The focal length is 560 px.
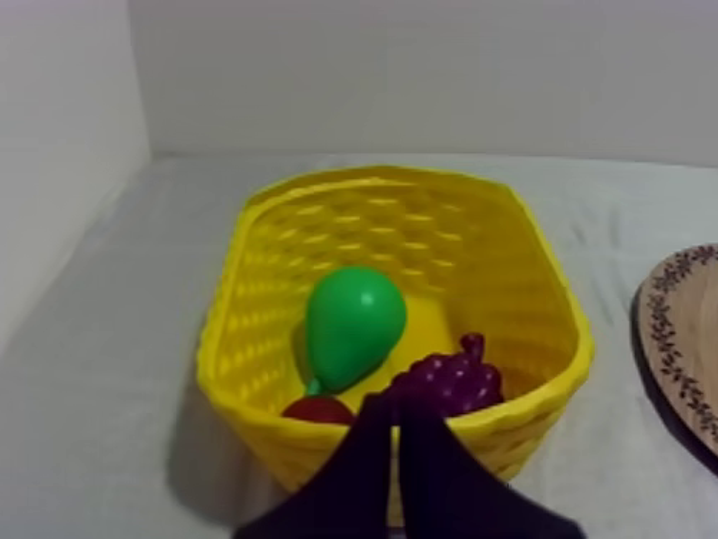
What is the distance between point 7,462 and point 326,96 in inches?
20.93

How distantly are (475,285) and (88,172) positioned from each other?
449mm

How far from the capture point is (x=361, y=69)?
0.639 m

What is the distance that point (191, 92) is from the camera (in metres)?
0.673

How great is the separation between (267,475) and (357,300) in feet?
0.401

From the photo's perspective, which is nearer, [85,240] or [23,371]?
[23,371]

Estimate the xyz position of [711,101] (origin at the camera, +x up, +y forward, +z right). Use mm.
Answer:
(224, 598, 461)

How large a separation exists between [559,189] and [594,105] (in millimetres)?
136

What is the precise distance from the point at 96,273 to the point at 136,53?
1.038ft

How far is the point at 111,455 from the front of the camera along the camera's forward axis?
0.334m

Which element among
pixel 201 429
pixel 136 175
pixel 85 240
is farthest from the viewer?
pixel 136 175

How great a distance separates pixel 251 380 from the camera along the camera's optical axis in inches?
12.02

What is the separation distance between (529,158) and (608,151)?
0.356 ft

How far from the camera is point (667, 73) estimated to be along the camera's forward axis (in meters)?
0.591

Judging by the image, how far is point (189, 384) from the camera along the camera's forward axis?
38.5 centimetres

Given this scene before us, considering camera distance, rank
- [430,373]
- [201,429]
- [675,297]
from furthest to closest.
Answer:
[675,297] > [201,429] > [430,373]

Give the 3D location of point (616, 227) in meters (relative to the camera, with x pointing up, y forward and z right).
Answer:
(0.044, 0.527, 0.265)

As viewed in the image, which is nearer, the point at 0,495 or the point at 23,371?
the point at 0,495

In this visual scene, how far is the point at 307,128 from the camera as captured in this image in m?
0.687

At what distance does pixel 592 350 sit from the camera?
0.243 m

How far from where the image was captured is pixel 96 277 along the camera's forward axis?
0.506 metres

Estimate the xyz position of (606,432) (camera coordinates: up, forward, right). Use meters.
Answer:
(-0.108, 0.330, 0.163)
